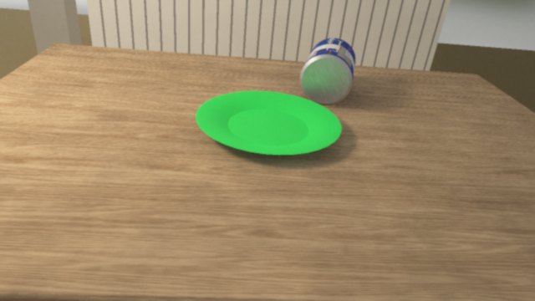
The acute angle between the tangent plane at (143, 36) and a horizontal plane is 90 deg.
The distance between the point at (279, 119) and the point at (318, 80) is 3.6 inches.
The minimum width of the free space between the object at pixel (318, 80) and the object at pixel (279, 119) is 0.7 inches.
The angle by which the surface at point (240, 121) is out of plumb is 90 deg.
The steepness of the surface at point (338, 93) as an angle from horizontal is 89 deg.
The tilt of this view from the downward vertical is 61 deg.
